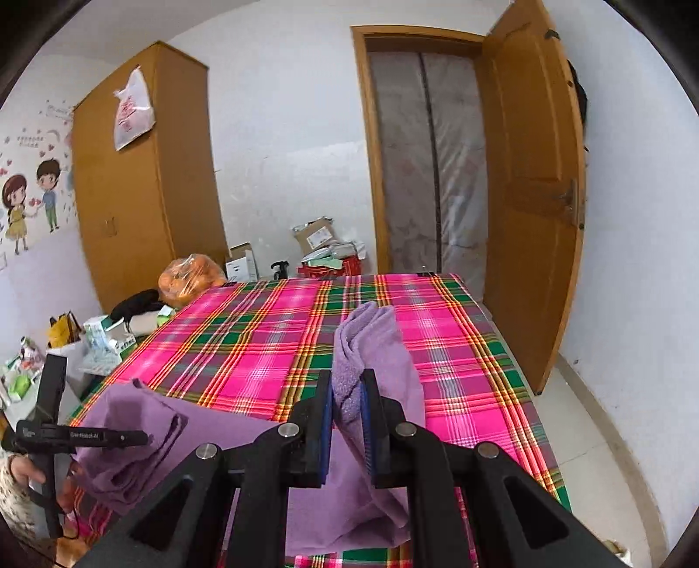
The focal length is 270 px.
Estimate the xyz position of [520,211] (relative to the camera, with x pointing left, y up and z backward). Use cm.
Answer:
(-93.0, 51.3, -115.5)

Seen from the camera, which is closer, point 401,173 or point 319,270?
point 319,270

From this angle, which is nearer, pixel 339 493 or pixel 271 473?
pixel 271 473

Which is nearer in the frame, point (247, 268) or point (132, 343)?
point (132, 343)

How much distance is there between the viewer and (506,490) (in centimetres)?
4.6

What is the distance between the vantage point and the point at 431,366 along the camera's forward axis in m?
0.372

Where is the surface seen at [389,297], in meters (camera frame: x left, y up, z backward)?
(-0.096, 0.022, -0.598)

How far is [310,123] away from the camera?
1269 mm

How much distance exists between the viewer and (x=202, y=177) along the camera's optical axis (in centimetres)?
126.8

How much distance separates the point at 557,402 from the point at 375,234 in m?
1.376

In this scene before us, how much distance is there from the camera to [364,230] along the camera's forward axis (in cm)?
153.5

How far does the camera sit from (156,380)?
15.25 inches

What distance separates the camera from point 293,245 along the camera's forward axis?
160.2 cm

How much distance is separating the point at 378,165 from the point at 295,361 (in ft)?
4.321

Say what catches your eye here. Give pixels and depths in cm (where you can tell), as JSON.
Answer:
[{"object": "open door", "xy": [532, 184], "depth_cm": 96.3}, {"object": "sleeve", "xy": [375, 344]}, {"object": "wooden wardrobe", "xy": [140, 184], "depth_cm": 88.8}, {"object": "bedspread", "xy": [271, 344], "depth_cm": 46.8}, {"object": "sweater", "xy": [218, 428], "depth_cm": 27.6}]

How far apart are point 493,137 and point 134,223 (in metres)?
2.118

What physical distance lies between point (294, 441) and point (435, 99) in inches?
80.02

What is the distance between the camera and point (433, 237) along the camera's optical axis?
1798 millimetres
